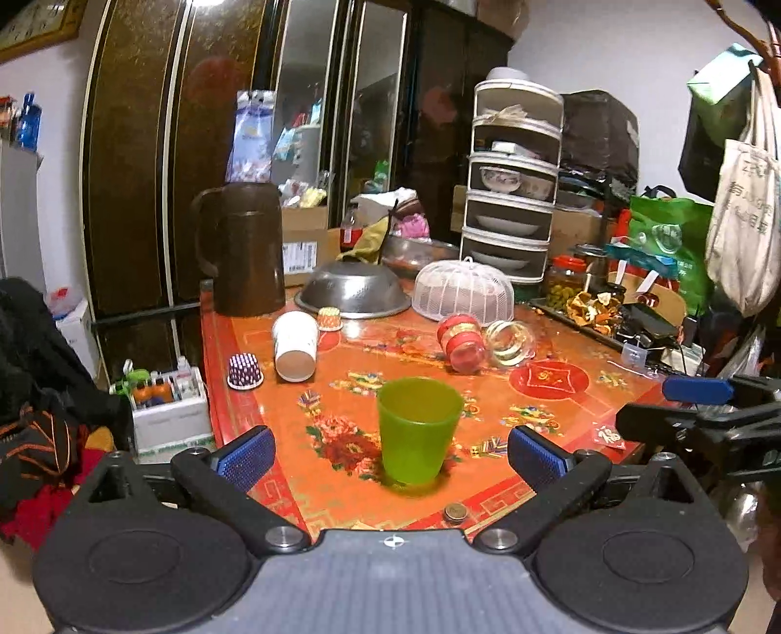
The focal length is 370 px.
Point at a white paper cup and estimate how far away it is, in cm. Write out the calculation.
Pixel: (294, 351)
Endpoints: (273, 347), (318, 344)
Size in pixels = sqrt((318 - 273)^2 + (347 - 344)^2) = 45 px
Physical size: about 5.8 cm
Depth = focal length * physical size / size in pixels = 370 * 5.8 / 45 = 47.7 cm
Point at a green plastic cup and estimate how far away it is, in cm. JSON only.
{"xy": [419, 434], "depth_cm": 27.9}
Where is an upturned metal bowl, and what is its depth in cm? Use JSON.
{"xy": [354, 293], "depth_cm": 70.9}
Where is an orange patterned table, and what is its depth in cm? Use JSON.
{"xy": [562, 390], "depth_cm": 49.9}
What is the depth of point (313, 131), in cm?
115.7
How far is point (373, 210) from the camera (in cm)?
93.8
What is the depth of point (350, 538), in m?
0.060
